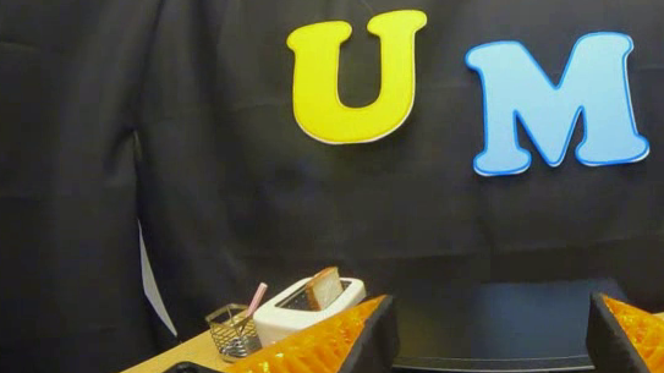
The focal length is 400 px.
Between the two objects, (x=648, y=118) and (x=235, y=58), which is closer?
(x=648, y=118)

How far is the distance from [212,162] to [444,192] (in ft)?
1.846

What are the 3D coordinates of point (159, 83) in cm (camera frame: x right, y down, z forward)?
(-52.5, -29.8, 104.7)

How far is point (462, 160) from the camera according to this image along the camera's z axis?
740 millimetres

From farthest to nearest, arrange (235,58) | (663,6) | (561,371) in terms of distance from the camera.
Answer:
(235,58) → (663,6) → (561,371)

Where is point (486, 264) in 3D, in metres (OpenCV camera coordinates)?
(0.289, 0.181, 0.730)

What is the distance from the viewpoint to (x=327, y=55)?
85.5 centimetres

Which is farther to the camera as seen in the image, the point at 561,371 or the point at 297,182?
the point at 297,182

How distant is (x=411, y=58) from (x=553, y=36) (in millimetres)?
302

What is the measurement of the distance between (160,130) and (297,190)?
477 millimetres

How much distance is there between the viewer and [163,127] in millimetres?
1035

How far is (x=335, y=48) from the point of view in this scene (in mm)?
847

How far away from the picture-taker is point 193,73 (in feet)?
3.254

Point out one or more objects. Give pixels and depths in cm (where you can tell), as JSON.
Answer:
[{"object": "small wire basket", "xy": [231, 330]}, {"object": "white pop-up toaster", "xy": [300, 312], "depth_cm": 52.0}]

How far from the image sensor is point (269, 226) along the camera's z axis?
2.979ft

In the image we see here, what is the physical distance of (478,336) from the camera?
0.349 m

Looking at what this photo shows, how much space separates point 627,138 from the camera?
60.6cm

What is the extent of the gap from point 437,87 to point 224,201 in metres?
0.574
